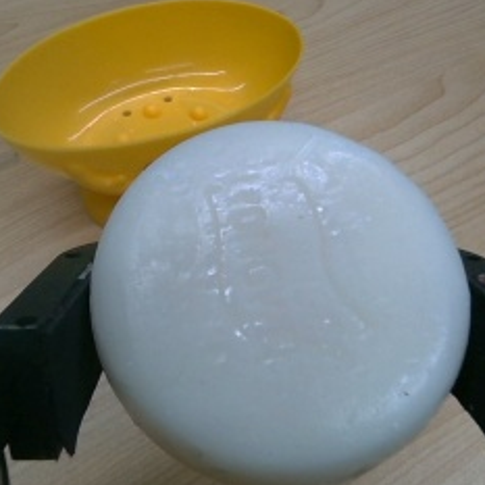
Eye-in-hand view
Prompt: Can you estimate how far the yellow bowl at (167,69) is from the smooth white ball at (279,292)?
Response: I get 169 mm.

